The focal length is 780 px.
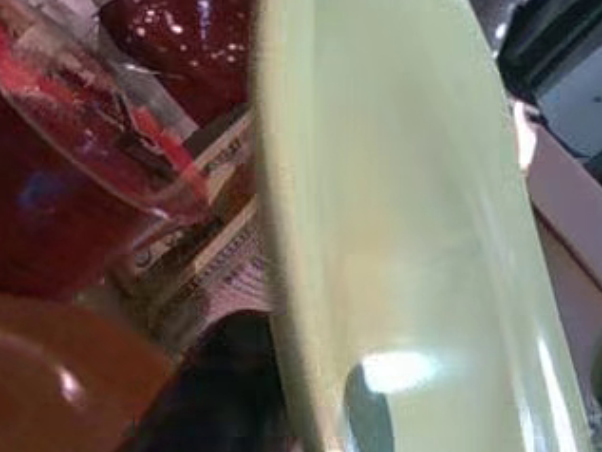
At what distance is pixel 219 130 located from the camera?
43.1cm

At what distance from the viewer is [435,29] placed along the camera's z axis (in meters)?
0.178

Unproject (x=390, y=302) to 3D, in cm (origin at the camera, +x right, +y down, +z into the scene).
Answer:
(1.8, 1.5, 15.2)

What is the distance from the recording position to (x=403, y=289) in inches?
6.23

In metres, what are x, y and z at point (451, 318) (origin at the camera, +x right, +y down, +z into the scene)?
(0.034, 0.021, 0.171)

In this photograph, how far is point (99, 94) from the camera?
0.373 metres

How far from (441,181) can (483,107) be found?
3.4cm

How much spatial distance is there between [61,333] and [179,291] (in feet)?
0.289

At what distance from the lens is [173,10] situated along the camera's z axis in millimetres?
403

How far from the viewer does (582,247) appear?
0.441 m

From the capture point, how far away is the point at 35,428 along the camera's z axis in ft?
0.944

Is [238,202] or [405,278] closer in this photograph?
[405,278]

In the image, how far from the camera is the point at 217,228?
406 mm

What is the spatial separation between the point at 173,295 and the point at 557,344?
0.238 metres

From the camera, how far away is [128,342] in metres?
0.360

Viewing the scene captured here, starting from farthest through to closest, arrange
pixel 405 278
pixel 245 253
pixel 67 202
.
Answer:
pixel 245 253
pixel 67 202
pixel 405 278

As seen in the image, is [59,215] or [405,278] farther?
[59,215]

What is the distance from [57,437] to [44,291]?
76mm

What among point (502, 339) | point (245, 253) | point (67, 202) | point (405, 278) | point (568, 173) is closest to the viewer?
point (405, 278)

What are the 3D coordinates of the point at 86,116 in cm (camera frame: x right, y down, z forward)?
(-9.0, -4.6, 34.3)

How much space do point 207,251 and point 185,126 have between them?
7.1cm

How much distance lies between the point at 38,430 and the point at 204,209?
12.5cm
